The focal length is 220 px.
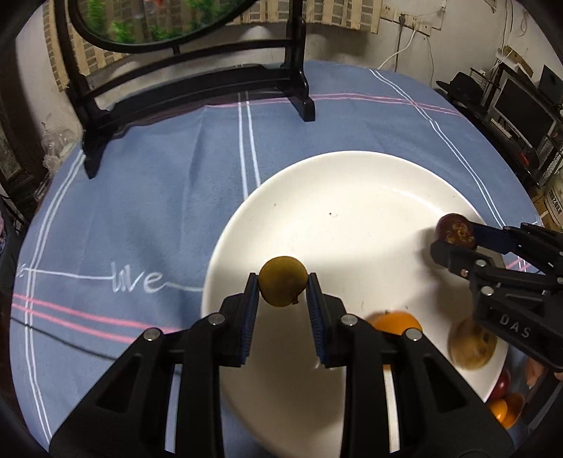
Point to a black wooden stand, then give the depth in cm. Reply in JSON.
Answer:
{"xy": [197, 81], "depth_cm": 25.0}

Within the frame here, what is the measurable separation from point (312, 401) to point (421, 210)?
18.4cm

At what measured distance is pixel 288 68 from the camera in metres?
0.268

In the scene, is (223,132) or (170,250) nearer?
(170,250)

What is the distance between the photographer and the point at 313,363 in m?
0.117

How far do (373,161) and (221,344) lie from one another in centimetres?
18.4

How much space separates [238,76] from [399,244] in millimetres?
301

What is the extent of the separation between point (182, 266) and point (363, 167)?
175 millimetres

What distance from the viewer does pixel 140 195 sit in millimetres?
190

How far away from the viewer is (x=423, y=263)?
0.153 meters

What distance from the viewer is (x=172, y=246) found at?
6.38 inches

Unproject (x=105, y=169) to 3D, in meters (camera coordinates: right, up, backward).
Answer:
(-0.251, 0.077, -0.225)

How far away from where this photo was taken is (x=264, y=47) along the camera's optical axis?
0.756 feet

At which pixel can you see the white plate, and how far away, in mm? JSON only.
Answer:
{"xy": [345, 197], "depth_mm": 180}

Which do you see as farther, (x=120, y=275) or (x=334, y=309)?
(x=120, y=275)

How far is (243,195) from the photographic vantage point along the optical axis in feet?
0.641

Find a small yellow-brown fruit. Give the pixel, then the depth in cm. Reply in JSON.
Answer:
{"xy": [282, 281], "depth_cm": 11.3}

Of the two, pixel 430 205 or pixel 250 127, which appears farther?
pixel 250 127

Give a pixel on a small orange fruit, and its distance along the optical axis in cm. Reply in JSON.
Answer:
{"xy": [396, 322], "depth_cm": 10.1}

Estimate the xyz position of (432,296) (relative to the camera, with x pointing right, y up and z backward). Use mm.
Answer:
(124, -60, -138)

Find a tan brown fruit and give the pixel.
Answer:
[473, 347]

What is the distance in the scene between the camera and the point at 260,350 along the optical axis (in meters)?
0.119

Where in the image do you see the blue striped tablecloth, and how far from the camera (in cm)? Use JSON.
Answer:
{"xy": [141, 197], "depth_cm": 18.8}
